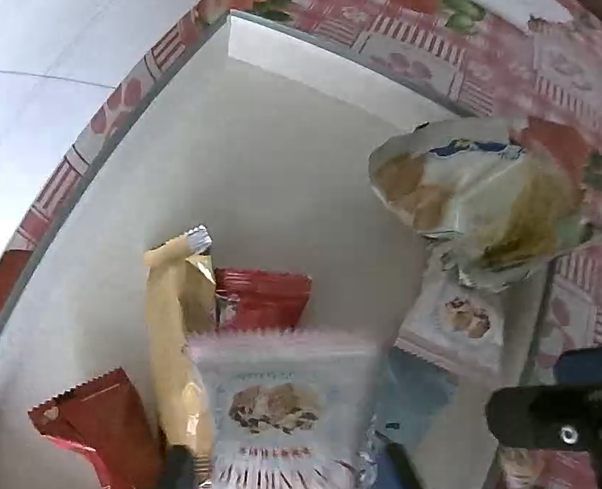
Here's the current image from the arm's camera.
Prompt: Is the spot at pixel (470, 311) more remote from the camera than the spot at pixel (528, 72)?
Response: no

Prompt: Compute the depth of the spot at pixel (28, 484) in camera coordinates.
Response: 13.7cm

Prompt: Of the spot at pixel (227, 291) and the spot at pixel (535, 107), which is a longer way from the camera?
Response: the spot at pixel (535, 107)

Prompt: distance from the spot at pixel (528, 72) to the spot at pixel (28, 484)?
Response: 36.6cm

Prompt: In this picture, how far from the camera is the spot at pixel (299, 220)?
Response: 19.3cm

